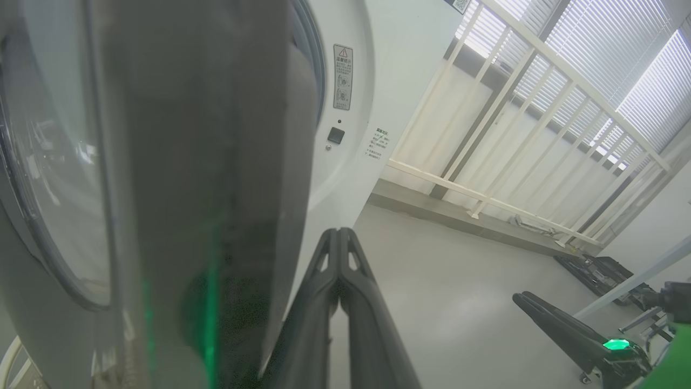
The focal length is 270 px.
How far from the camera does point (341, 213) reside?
1.475 ft

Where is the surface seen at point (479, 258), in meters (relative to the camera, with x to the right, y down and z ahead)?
(0.649, 0.346, 1.268)

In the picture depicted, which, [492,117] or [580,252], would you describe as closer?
[492,117]

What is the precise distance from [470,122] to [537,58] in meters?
0.358

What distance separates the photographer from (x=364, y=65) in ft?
1.131

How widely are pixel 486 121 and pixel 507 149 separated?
0.701 feet

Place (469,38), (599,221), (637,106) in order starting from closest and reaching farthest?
(469,38), (637,106), (599,221)

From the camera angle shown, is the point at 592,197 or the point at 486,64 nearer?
the point at 486,64

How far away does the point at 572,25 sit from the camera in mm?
1076

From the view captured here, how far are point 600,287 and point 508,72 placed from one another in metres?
1.325

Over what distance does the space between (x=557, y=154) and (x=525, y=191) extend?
0.789 ft

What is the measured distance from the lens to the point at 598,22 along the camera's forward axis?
3.541 feet

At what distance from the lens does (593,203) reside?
1.541 metres

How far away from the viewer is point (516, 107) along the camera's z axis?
1183 millimetres

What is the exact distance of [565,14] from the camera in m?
1.049

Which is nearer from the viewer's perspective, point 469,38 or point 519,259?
point 469,38

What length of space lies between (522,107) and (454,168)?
400 millimetres

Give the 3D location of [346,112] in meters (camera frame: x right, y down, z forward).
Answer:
(0.004, -0.106, 0.376)

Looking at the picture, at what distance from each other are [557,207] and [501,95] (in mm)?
860

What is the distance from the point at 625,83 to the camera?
1230mm

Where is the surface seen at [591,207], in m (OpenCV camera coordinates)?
(1.507, 0.128, 1.559)

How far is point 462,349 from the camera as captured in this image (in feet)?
2.429

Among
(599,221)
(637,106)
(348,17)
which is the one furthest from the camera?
(599,221)
